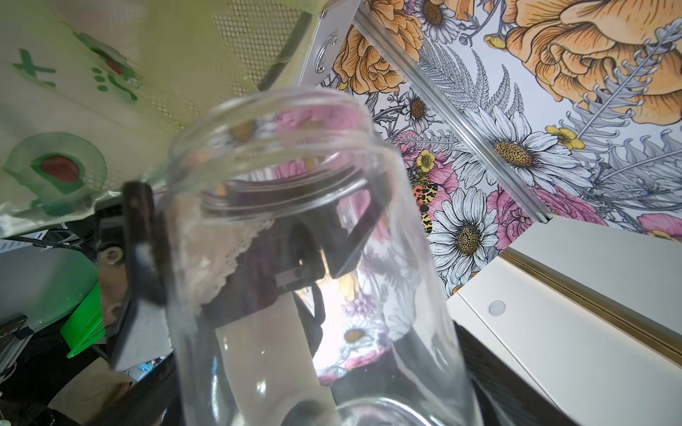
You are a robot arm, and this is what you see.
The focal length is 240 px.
Pixel (346, 41) is at a depth of 719 millimetres.
The Euclidean distance from pixel (137, 71) to pixel (109, 320) measures 151 millimetres.
The distance of pixel (346, 41) from pixel (465, 140) is about 468 millimetres.
The distance between the lens and pixel (613, 366) is 1395 millimetres.
From where the picture was taken, pixel (222, 36) is about 174 millimetres away.
